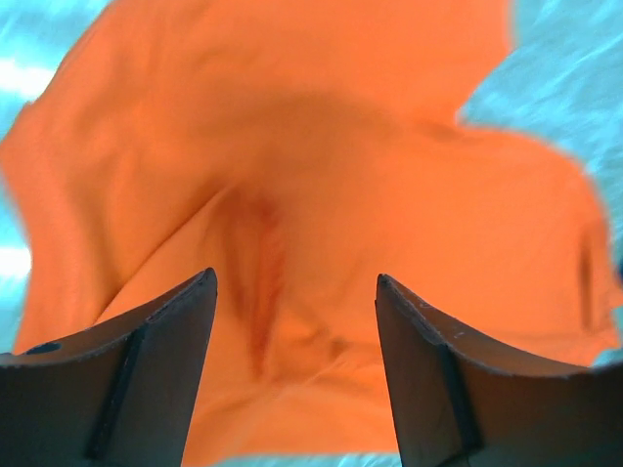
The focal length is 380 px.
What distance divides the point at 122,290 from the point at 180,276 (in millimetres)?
35

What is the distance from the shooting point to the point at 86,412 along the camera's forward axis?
2.56 inches

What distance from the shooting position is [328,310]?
29.8 centimetres

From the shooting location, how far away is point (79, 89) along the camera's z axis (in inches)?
7.71

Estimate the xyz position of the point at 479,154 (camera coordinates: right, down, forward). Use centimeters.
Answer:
(13.7, -6.4, 31.2)

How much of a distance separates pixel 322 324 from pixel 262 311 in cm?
5.4

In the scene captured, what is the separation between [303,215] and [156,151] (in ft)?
0.33

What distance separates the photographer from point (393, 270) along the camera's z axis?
1.025 ft

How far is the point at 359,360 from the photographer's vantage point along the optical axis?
0.33 metres

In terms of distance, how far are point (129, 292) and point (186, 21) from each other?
0.16 metres

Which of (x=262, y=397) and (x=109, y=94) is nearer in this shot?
(x=109, y=94)

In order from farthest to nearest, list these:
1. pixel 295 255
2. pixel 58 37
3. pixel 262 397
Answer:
pixel 262 397 > pixel 295 255 > pixel 58 37

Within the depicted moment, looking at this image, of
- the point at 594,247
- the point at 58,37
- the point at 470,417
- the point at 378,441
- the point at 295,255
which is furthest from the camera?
the point at 594,247

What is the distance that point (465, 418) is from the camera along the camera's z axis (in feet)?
0.21

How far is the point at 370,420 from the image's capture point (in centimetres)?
35.4

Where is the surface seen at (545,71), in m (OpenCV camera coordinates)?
(0.193, -0.134, 0.314)

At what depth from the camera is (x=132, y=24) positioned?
0.20 meters

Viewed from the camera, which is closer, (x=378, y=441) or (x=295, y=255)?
(x=295, y=255)

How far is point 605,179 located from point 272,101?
1.182 ft

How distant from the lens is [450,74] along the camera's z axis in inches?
10.99

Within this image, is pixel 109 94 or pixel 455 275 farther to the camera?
pixel 455 275

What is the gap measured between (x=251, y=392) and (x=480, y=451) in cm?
25.6

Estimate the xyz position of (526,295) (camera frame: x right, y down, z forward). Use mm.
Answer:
(222, 64, 391)
